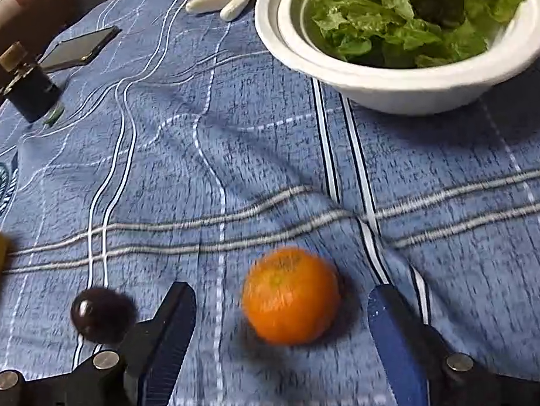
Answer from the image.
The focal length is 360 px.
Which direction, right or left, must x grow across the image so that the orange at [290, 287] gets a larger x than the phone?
right
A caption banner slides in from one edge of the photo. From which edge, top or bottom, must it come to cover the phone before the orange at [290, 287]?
top
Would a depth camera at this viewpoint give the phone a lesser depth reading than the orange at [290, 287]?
no
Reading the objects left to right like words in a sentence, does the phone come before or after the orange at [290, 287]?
before
